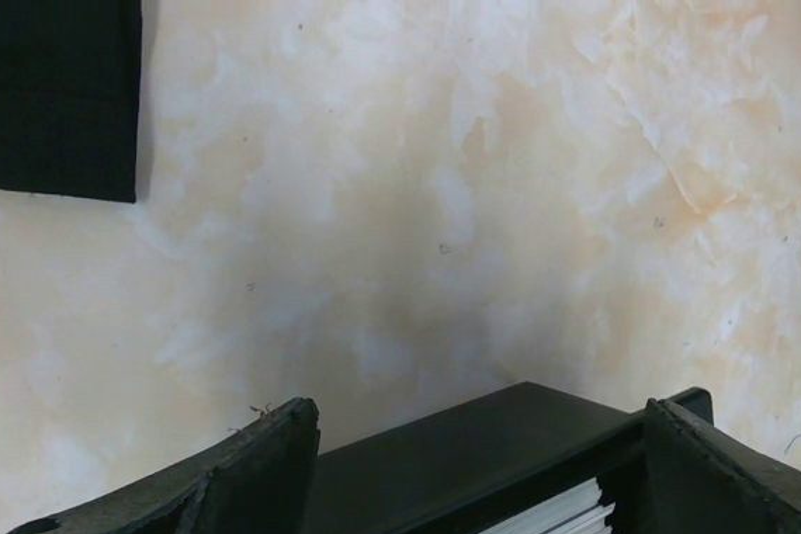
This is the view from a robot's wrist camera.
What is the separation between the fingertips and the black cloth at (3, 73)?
13.4 cm
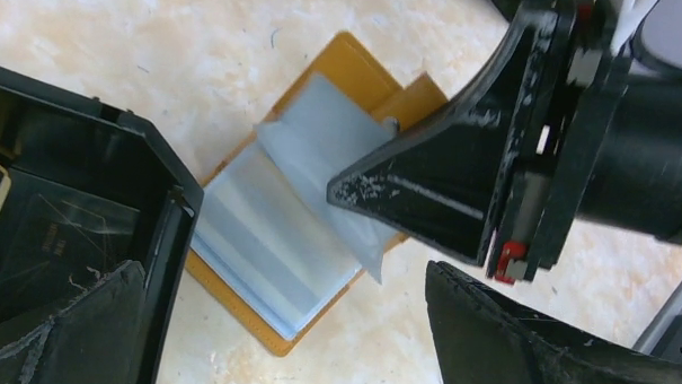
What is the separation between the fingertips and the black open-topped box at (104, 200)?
15.0 cm
